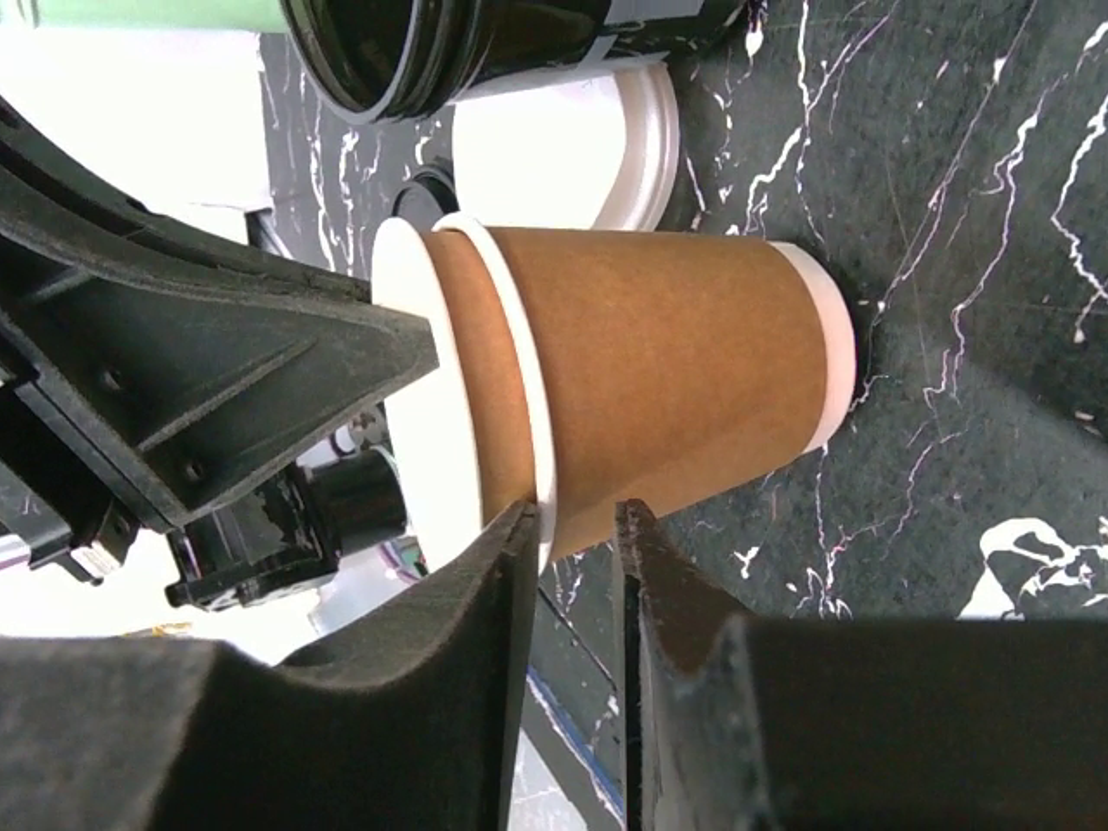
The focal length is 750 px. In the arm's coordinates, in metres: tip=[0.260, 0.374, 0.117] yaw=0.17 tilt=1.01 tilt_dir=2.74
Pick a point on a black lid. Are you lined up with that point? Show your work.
Black lid: pixel (423, 203)
Going straight down, the gripper lands at: (702, 463)
Gap right in the picture ~ -0.219 m
Gap up in the picture ~ 0.035 m
Picture right, in the arm's axes = (cos(yaw), sin(yaw)) = (cos(0.17), sin(0.17)) = (0.986, 0.169)
Picture up, in the arm's axes = (-sin(yaw), cos(yaw)) = (-0.169, 0.986)
Move = gap right * picture right + gap up * picture up = -0.219 * (0.986, 0.169) + 0.035 * (-0.169, 0.986) = (-0.222, -0.003) m
New position = tip + move = (0.260, 0.374) + (-0.222, -0.003) = (0.038, 0.371) m
Length of the move = sqrt((-0.222)**2 + (-0.003)**2) = 0.222 m
Lined up (within 0.02 m)? 0.222 >= 0.02, so no
